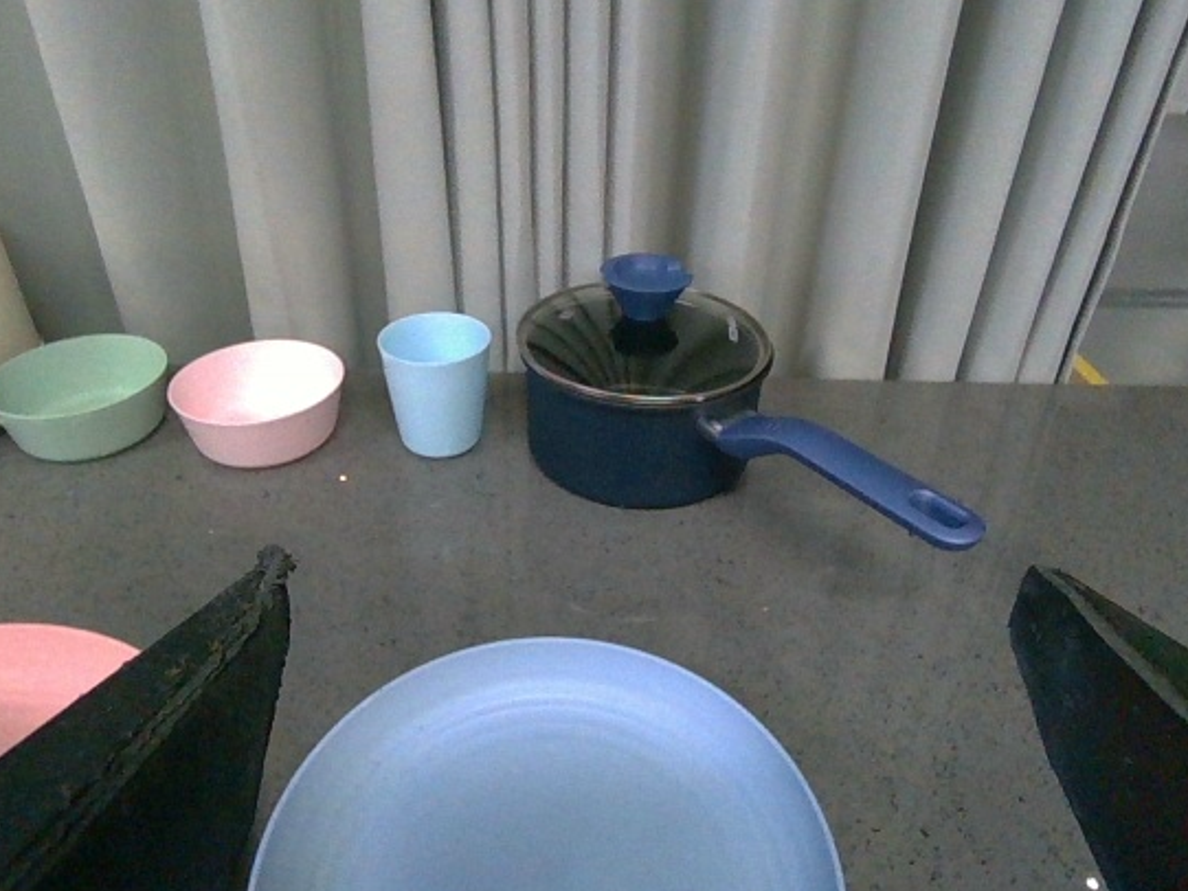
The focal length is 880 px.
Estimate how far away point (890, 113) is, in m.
0.619
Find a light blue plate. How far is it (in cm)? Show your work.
Location: (547, 793)
Edges: (295, 773), (800, 773)
Apparent size = 800 − 295 = 505 px
True size ≈ 21.3 cm
Distance from the camera = focal length × true size ÷ apparent size = 880 × 21.3 ÷ 505 = 37.1 cm
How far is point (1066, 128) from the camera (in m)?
0.618
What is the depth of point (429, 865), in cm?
35.6
